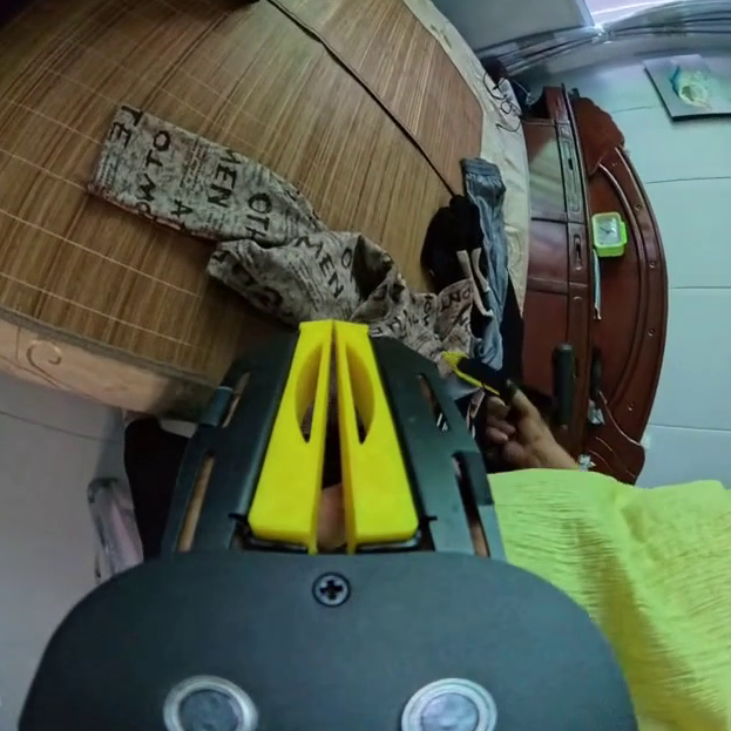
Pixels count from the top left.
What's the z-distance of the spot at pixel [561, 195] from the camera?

1293 mm

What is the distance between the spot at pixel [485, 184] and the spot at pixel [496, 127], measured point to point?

570 mm

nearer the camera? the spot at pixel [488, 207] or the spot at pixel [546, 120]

The spot at pixel [488, 207]

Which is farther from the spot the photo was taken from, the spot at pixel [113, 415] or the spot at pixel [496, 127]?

The spot at pixel [496, 127]

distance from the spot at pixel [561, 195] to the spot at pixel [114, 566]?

2142 mm

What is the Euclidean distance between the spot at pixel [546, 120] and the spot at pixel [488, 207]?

1016 mm

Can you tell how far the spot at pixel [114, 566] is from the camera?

585 mm

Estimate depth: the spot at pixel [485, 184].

1028 mm

